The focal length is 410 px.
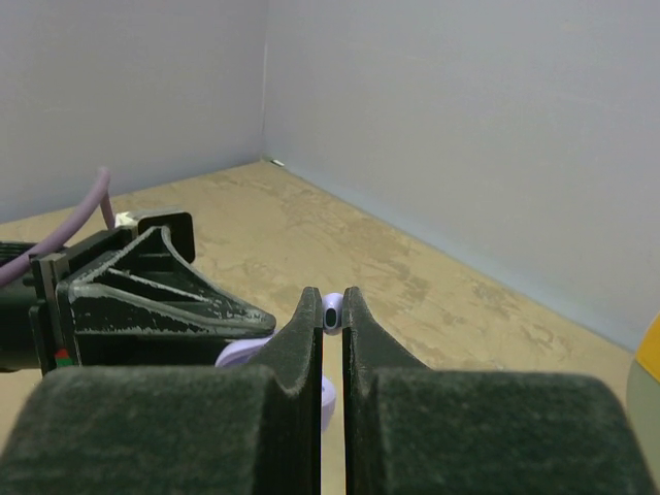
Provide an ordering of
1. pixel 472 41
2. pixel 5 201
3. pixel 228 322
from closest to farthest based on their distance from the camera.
pixel 228 322 → pixel 472 41 → pixel 5 201

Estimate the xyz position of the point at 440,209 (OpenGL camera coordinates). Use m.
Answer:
(0.153, 0.064, -0.596)

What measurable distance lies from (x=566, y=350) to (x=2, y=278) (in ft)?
1.631

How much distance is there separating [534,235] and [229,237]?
40.0 cm

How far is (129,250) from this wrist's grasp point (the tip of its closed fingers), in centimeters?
11.8

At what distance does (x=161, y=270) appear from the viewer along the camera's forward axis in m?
0.214

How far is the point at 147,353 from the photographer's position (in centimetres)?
18.9

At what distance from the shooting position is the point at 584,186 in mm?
454

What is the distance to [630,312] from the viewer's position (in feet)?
1.526

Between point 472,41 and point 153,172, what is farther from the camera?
point 153,172

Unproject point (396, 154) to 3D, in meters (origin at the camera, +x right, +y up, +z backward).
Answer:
(0.091, 0.151, -0.618)

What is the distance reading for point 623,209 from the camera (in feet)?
1.429

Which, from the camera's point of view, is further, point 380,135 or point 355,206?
point 355,206

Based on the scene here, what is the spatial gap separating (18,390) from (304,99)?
22.81 inches

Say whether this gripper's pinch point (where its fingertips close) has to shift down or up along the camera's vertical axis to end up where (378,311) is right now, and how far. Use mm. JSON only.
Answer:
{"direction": "down", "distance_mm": 52}

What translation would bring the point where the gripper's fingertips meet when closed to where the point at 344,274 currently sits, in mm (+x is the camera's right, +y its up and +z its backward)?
(11, -12, -367)

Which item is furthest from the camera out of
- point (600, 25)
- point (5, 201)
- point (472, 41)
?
point (5, 201)

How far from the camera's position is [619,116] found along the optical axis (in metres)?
0.410

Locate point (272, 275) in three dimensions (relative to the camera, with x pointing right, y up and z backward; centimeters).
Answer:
(-7.8, -2.8, -49.6)

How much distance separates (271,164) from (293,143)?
2.31 inches

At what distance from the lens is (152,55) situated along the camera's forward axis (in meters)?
0.597

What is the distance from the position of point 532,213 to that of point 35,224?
640 mm

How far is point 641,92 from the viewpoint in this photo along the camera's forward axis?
0.393 metres

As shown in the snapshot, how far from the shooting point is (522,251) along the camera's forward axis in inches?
20.89

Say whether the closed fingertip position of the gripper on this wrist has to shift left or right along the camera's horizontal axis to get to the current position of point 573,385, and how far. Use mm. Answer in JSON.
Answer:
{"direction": "right", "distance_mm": 21}

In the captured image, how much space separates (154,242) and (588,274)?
0.481m

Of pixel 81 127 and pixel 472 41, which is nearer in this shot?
pixel 472 41
